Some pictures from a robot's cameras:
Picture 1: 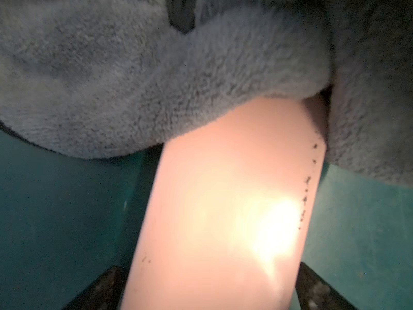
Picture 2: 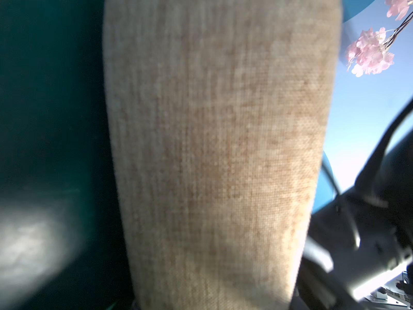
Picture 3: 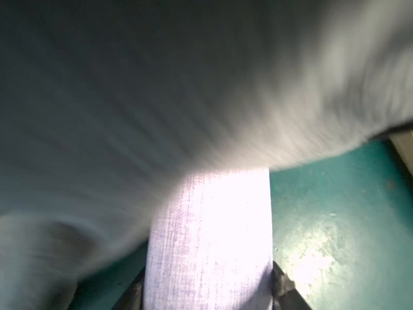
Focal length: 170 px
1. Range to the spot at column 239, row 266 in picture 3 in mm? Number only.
71
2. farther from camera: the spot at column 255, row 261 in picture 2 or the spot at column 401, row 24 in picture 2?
spot at column 401, row 24 in picture 2
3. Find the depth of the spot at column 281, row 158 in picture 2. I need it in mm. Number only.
54
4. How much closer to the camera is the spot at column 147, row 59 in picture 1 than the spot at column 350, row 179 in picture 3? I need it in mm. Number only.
39
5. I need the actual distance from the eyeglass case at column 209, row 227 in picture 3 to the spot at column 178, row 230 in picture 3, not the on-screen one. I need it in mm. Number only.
13
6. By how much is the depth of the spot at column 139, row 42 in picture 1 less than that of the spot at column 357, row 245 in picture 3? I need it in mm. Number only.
27
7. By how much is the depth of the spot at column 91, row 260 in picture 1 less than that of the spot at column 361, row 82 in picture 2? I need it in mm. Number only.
399
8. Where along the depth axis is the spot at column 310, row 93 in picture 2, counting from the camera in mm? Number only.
50
